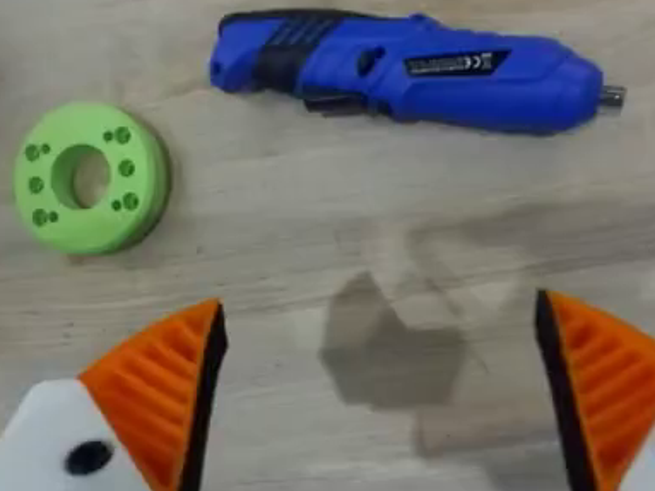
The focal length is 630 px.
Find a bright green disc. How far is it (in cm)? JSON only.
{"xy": [84, 127], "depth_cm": 35.8}
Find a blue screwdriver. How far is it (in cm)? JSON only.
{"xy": [407, 69], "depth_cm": 30.8}
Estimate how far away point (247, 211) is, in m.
0.36
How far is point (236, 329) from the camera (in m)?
0.36
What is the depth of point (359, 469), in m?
0.35
